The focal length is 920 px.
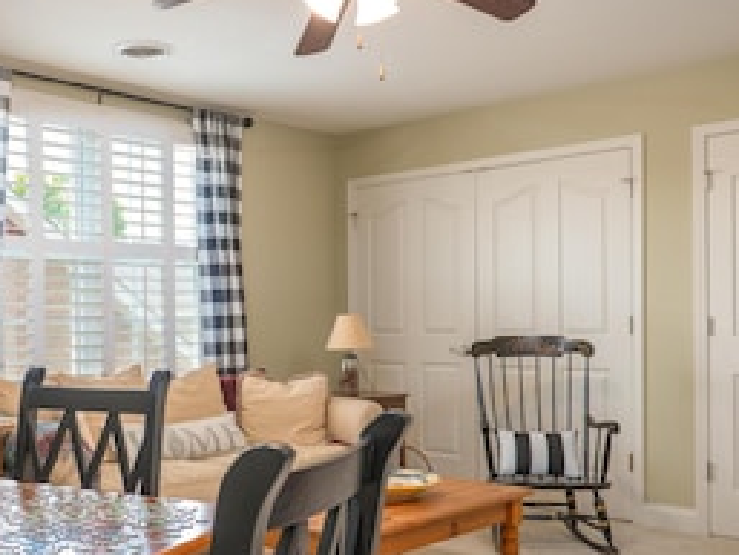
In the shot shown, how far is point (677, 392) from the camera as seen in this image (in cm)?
530

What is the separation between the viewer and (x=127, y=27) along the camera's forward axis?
3.99 metres

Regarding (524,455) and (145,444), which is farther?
(524,455)

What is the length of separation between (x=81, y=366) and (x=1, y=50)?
5.50 ft

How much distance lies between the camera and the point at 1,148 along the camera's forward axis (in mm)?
4244

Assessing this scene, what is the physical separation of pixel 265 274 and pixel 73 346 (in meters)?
1.59

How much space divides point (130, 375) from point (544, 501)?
2544 mm

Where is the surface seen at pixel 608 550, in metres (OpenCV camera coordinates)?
(1.09, 1.31, 4.63)

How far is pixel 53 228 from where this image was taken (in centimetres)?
460

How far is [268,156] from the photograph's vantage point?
19.7 feet

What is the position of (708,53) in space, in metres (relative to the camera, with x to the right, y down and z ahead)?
(1.60, -1.09, 5.06)

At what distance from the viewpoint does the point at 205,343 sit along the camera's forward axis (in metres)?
5.41

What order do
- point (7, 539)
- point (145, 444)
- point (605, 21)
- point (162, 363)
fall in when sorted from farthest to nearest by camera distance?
point (162, 363) → point (605, 21) → point (145, 444) → point (7, 539)

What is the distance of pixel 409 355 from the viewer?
6197mm

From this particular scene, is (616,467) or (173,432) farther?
(616,467)

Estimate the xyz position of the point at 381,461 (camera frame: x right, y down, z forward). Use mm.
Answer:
(8, 217, 1095)

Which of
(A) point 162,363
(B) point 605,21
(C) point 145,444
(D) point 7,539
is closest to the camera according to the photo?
(D) point 7,539

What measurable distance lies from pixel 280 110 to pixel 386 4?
287cm

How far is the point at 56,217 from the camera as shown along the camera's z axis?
15.1ft

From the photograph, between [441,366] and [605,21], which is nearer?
[605,21]

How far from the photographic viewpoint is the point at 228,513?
78 centimetres

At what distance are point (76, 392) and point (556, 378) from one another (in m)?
3.96

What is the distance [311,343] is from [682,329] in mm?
2257
